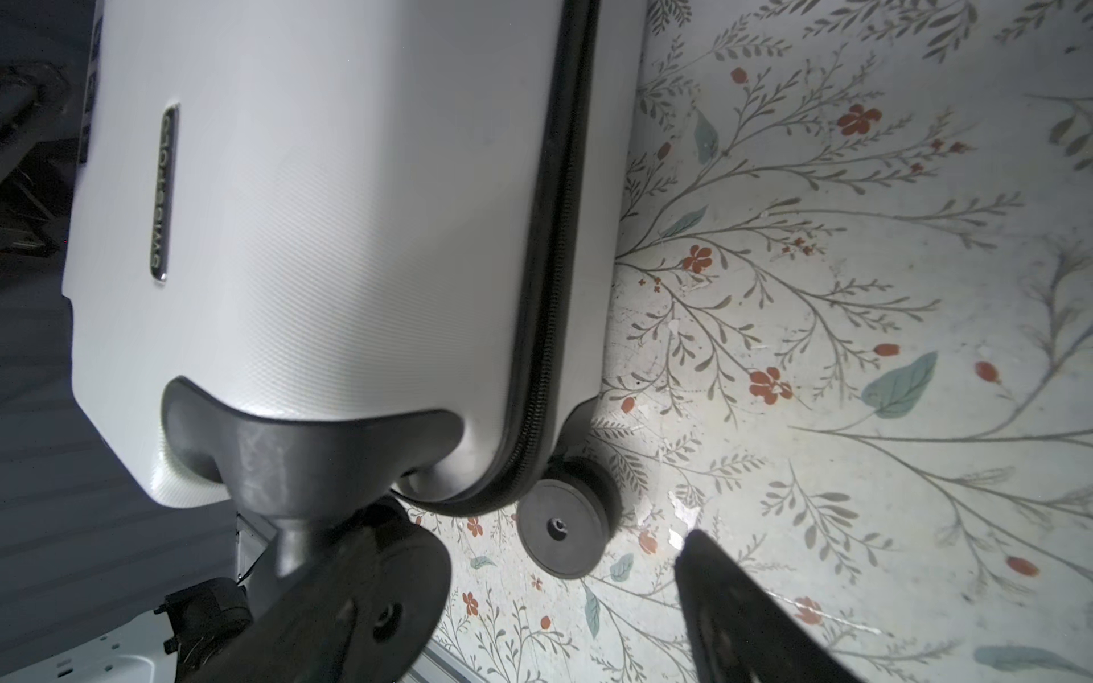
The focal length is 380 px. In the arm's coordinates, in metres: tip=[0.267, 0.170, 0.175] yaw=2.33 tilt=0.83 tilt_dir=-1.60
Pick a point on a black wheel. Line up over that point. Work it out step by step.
Black wheel: pixel (571, 508)
Where the gripper would land: (692, 443)
Offset right in the picture: about -0.059 m
Offset up in the picture: about -0.034 m
Picture right, in the arm's axes = (cos(yaw), sin(yaw)) = (cos(2.33), sin(2.33)) = (-0.688, 0.725)
Picture up, in the arm's axes = (-sin(yaw), cos(yaw)) = (-0.725, -0.688)
Move = offset right * picture right + offset up * picture up = -0.059 * (-0.688, 0.725) + (-0.034) * (-0.725, -0.688) = (0.065, -0.019) m
Target = tip + move = (0.267, 0.170) + (0.065, -0.019) = (0.332, 0.151) m
Distance to move = sqrt(0.065^2 + (-0.019)^2) = 0.068 m
Lined up already (within 0.02 m)? 0.068 >= 0.02, so no
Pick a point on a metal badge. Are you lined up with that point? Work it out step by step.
Metal badge: pixel (168, 129)
Where the gripper would land: (692, 443)
Offset right in the picture: about -0.103 m
Offset up in the picture: about 0.115 m
Picture right, in the arm's axes = (cos(yaw), sin(yaw)) = (cos(2.33), sin(2.33)) = (-0.688, 0.725)
Picture up, in the arm's axes = (-sin(yaw), cos(yaw)) = (-0.725, -0.688)
Move = offset right * picture right + offset up * picture up = -0.103 * (-0.688, 0.725) + 0.115 * (-0.725, -0.688) = (-0.013, -0.154) m
Target = tip + move = (0.267, 0.170) + (-0.013, -0.154) = (0.254, 0.016) m
Distance to move = sqrt((-0.013)^2 + (-0.154)^2) = 0.155 m
Lined up (within 0.02 m)? 0.155 >= 0.02, so no
